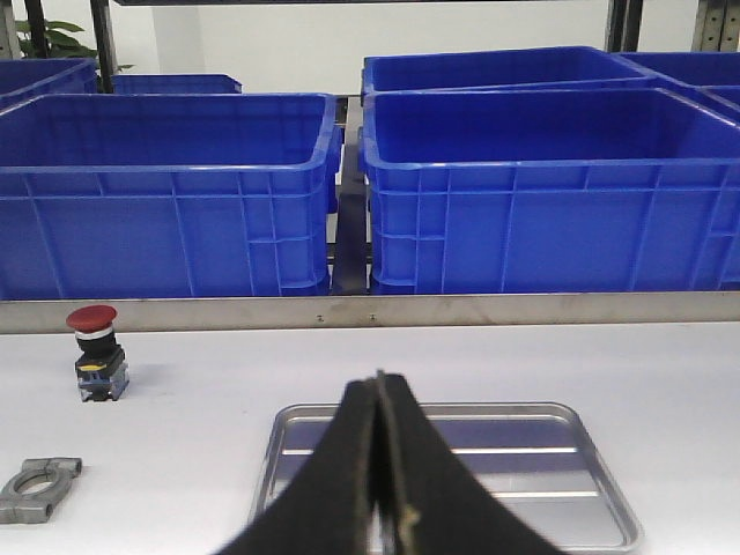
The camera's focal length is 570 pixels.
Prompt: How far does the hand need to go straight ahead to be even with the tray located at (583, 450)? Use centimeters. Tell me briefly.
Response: The axial distance from the jaws to the tray located at (583, 450) is 25.0 cm.

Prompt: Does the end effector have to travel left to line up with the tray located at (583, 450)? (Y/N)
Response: N

